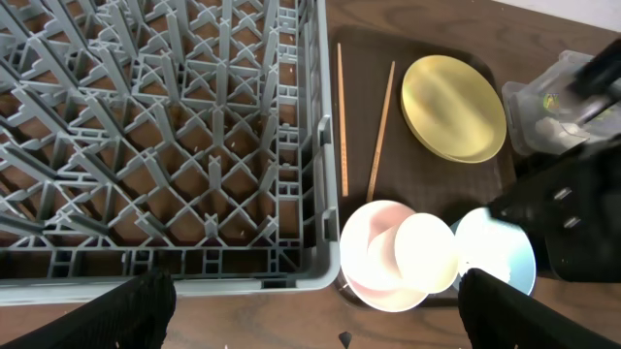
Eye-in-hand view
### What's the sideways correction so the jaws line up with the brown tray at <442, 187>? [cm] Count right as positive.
18.5

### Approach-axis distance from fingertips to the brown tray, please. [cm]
32.4

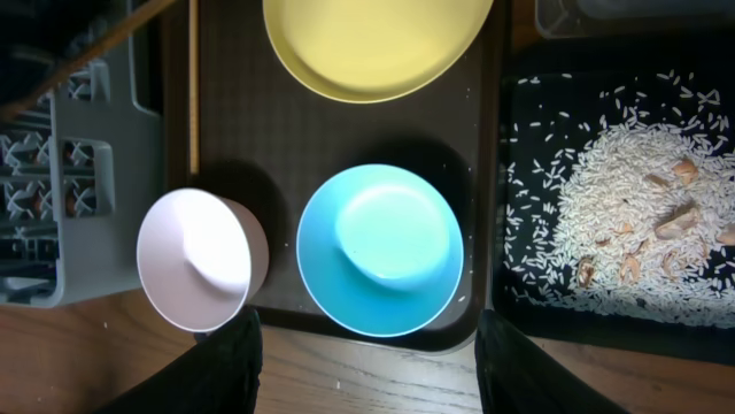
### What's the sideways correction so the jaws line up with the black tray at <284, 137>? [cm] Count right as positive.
-7.2

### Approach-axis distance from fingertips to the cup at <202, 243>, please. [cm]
23.8

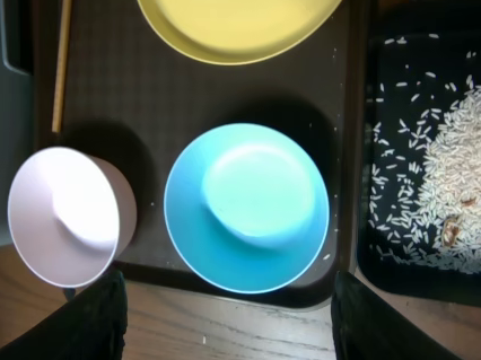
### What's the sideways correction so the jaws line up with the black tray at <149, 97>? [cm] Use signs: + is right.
-6.9

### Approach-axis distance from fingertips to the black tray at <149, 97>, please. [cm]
25.3

